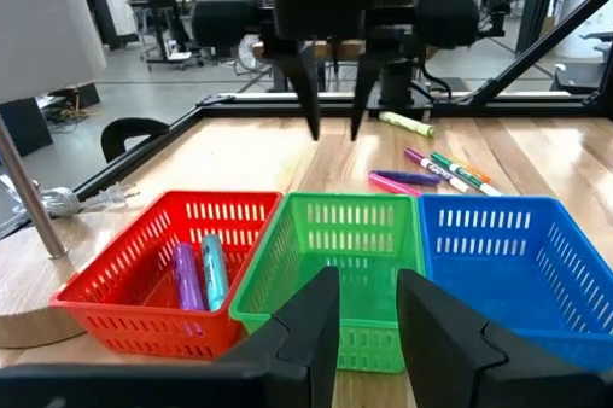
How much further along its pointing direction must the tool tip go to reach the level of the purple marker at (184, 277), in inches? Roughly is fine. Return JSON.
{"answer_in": 7}

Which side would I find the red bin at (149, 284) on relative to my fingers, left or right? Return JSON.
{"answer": "left"}

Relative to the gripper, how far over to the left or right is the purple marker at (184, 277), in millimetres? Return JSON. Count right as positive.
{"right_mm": -133}

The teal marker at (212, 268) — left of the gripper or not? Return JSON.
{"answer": true}

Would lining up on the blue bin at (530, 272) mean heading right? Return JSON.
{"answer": true}

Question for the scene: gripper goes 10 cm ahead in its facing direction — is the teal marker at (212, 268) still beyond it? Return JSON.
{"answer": true}

